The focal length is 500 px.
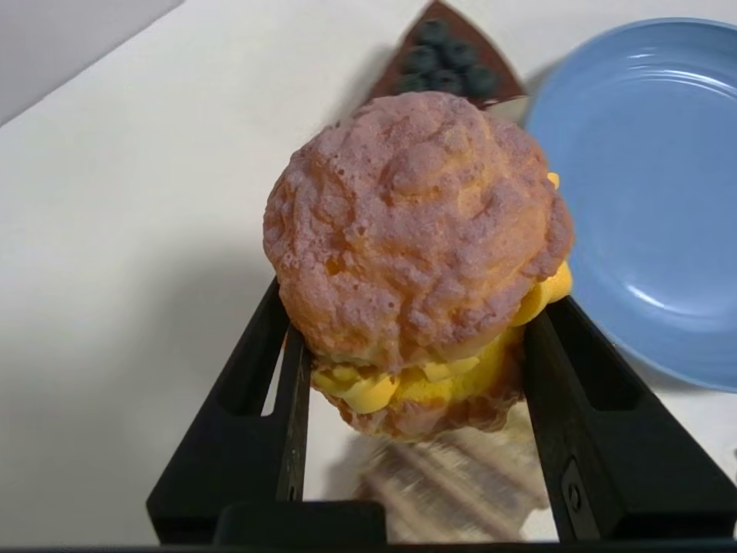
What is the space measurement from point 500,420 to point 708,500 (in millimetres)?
54

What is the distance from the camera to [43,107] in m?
0.271

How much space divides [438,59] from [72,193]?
200 mm

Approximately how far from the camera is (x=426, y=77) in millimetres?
230

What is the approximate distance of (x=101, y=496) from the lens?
0.722ft

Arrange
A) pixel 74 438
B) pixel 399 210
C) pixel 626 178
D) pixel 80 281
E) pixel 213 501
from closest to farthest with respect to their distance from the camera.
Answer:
pixel 213 501
pixel 399 210
pixel 74 438
pixel 80 281
pixel 626 178

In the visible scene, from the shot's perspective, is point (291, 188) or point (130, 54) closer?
point (291, 188)

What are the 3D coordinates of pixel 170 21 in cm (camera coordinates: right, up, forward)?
(-11.7, 15.0, 29.1)

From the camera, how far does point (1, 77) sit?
0.806 feet

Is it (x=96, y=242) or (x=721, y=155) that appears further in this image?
(x=721, y=155)

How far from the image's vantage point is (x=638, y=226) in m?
0.261

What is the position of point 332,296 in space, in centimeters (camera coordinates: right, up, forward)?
(-0.7, -0.4, 9.7)

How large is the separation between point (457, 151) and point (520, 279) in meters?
0.027

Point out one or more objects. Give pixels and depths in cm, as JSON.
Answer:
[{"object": "plate", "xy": [707, 200], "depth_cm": 26.7}, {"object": "bun", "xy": [415, 238], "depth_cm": 9.1}]

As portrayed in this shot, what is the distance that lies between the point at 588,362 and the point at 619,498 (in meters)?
0.033

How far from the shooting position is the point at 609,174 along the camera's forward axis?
0.878 ft

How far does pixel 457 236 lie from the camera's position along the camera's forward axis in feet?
0.302

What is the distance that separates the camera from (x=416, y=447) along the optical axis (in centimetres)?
19.6
